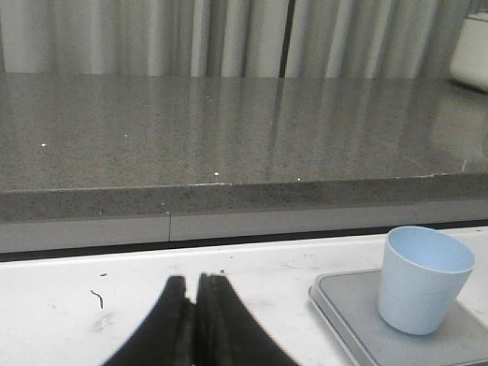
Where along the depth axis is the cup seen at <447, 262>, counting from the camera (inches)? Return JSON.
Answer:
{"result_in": 17.1}
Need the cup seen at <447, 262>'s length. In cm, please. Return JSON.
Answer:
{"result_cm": 10.2}
